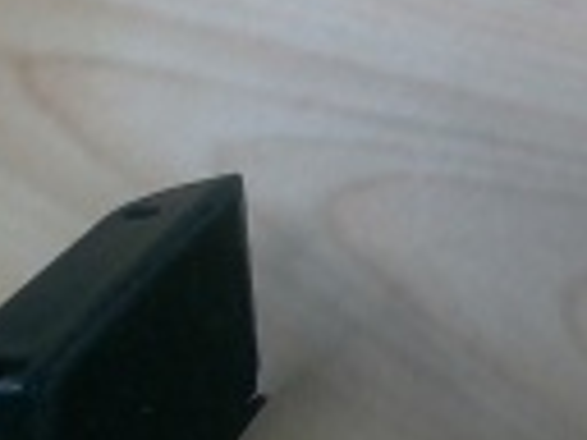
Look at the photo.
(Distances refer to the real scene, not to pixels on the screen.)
Q: What is the distance between point (x=355, y=268) and point (x=387, y=130), measured point to point?
A: 0.018 metres
Q: Depth-wise, which is further back, point (x=359, y=38) or point (x=139, y=414)?
A: Point (x=359, y=38)
Q: How far back from the lens is point (x=387, y=130)?
A: 0.120 metres
Q: how far is it point (x=332, y=318) to point (x=580, y=167)
A: 0.033 metres
